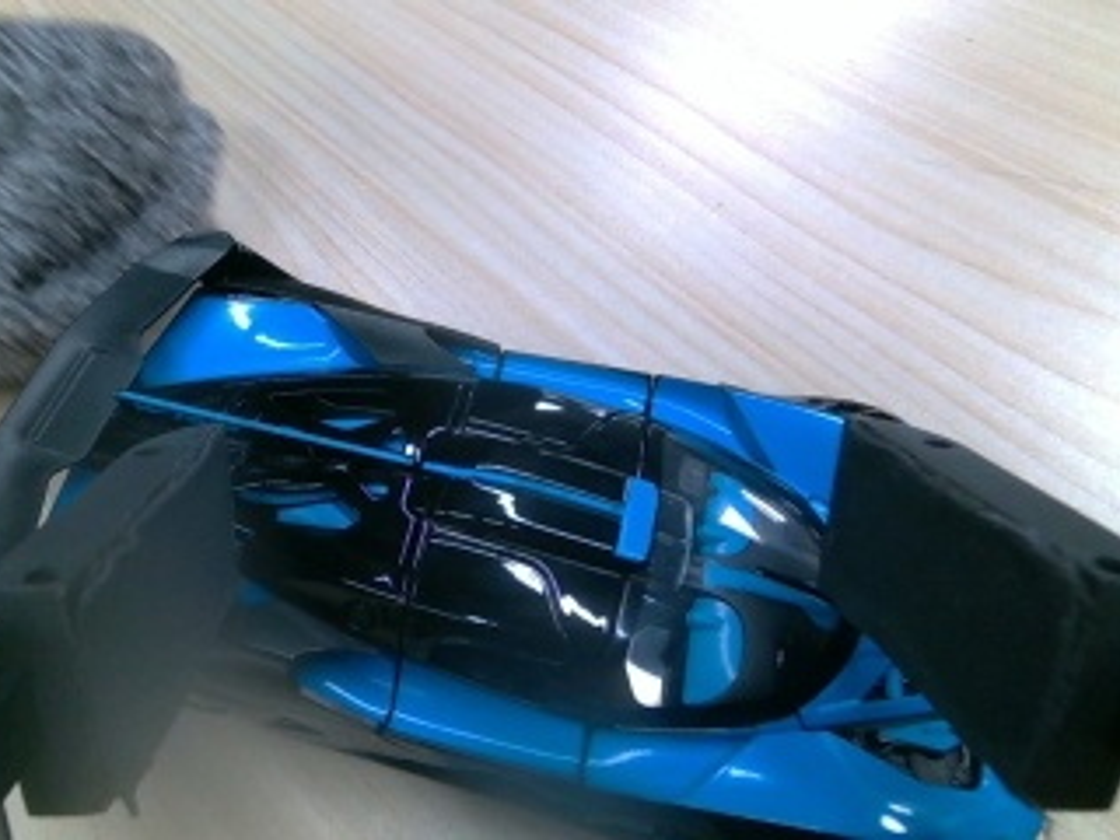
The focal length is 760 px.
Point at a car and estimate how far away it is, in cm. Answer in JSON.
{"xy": [533, 607], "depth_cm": 9.7}
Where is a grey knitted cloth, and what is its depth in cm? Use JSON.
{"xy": [26, 127], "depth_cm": 12.6}
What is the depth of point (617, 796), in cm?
9.4
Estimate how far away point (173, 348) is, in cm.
11.9
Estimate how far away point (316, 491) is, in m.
0.106
